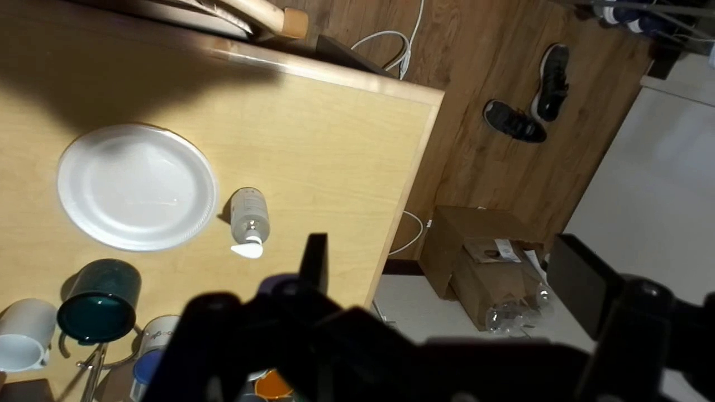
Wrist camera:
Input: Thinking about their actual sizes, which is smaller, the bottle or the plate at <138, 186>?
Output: bottle
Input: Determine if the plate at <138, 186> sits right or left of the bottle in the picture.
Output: left
